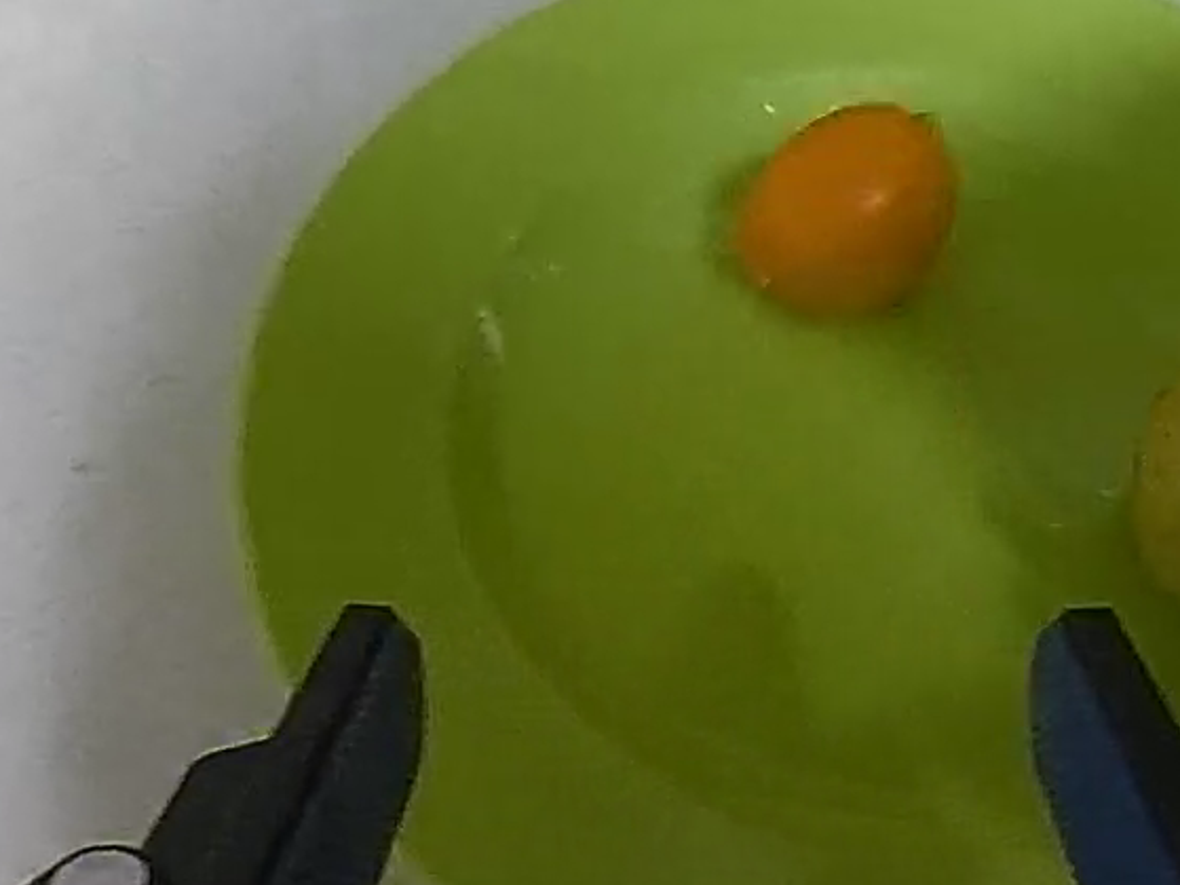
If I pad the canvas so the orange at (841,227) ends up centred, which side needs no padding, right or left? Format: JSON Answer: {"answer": "left"}
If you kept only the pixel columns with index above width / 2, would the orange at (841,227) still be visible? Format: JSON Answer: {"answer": "yes"}
